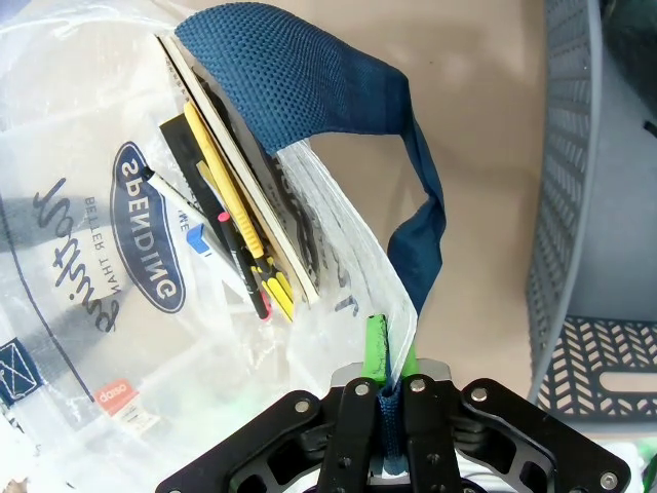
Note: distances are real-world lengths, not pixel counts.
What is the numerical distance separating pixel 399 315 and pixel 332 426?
45 mm

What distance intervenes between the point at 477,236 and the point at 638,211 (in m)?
0.140

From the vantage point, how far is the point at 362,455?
7.8cm

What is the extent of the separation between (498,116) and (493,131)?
12mm

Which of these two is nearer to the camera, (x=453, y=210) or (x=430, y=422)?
(x=430, y=422)

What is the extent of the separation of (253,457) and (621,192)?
0.975ft

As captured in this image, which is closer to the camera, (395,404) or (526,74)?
(395,404)

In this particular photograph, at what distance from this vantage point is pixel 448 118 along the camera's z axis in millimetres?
257

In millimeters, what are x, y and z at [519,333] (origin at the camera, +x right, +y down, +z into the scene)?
(171, 65, 290)

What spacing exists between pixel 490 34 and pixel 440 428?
264 mm

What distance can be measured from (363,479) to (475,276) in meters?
0.250

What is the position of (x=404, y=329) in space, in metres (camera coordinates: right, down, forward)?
(0.027, 0.023, 0.119)

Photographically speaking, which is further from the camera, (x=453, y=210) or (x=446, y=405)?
(x=453, y=210)

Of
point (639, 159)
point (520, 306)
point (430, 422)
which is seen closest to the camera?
point (430, 422)

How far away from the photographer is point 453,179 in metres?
0.271

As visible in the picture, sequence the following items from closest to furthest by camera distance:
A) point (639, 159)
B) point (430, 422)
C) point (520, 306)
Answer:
point (430, 422)
point (639, 159)
point (520, 306)

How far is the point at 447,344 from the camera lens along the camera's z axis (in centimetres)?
32.1

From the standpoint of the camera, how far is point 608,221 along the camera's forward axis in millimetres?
230

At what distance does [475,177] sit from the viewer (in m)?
0.264

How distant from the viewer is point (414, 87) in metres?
0.258

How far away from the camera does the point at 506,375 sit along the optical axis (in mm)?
309

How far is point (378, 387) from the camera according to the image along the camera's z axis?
10.4cm

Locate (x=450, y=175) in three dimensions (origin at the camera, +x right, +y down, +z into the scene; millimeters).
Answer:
(97, -63, 271)
